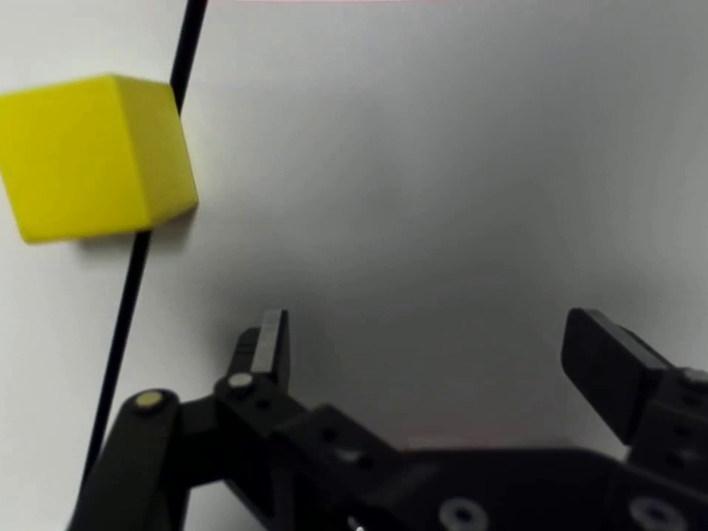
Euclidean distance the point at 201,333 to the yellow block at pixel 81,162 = 9.9 centimetres.
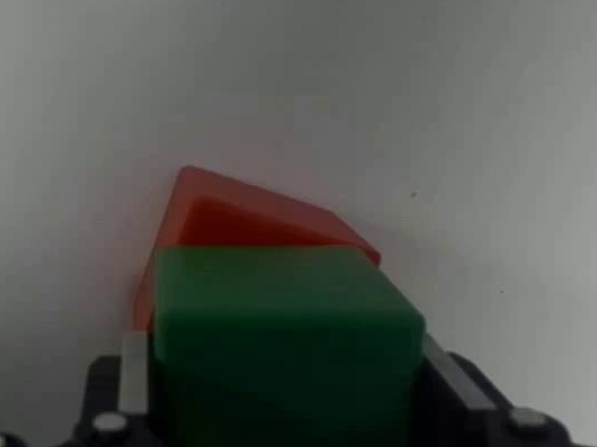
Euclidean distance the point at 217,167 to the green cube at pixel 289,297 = 8.8 centimetres.
